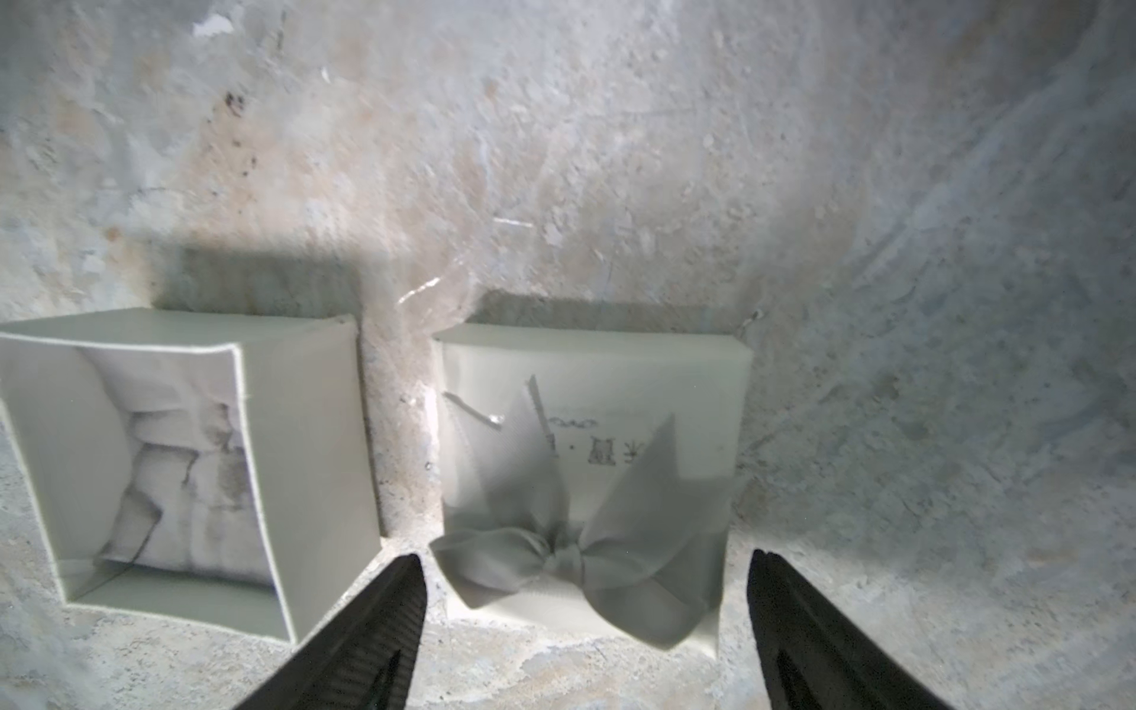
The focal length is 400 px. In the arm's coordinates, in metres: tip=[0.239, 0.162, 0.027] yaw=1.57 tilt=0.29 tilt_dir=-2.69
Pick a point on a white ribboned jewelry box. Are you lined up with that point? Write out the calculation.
White ribboned jewelry box: pixel (289, 358)
Going straight down, the gripper lands at: (580, 578)
Error right in the image ≈ -0.070 m
Error up in the image ≈ 0.048 m
Image right, in the arm's axes = (cos(yaw), sin(yaw)) = (cos(1.57), sin(1.57)) = (0.001, 1.000)
Image up, in the arm's axes = (-sin(yaw), cos(yaw)) = (-1.000, 0.001)
Move = error right * image right + error up * image up = -0.070 * (0.001, 1.000) + 0.048 * (-1.000, 0.001) = (-0.048, -0.070) m
Goal = tip + move = (0.239, 0.162) + (-0.048, -0.070) = (0.191, 0.092) m
Distance to move = sqrt((-0.048)^2 + (-0.070)^2) = 0.085 m
Lined up (within 0.02 m)? 0.085 >= 0.02, so no
